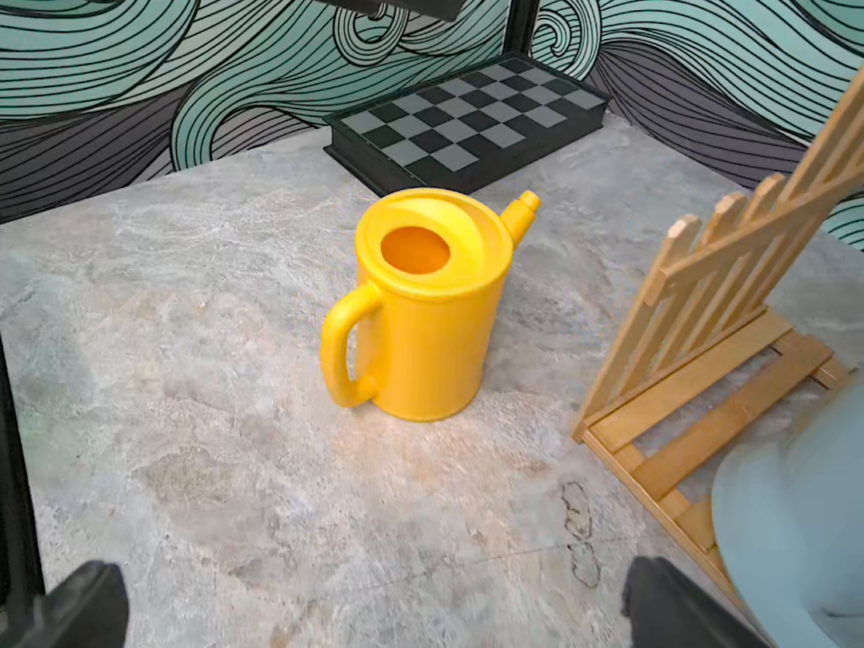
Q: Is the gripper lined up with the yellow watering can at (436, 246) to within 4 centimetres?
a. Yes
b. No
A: b. No
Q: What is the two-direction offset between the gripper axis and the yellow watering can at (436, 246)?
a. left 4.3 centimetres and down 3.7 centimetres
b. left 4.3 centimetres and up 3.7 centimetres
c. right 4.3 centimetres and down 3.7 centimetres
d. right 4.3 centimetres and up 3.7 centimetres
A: c. right 4.3 centimetres and down 3.7 centimetres
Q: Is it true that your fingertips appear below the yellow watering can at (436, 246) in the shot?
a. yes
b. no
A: a. yes
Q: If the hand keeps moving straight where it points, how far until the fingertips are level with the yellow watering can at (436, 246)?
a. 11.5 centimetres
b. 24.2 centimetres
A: b. 24.2 centimetres
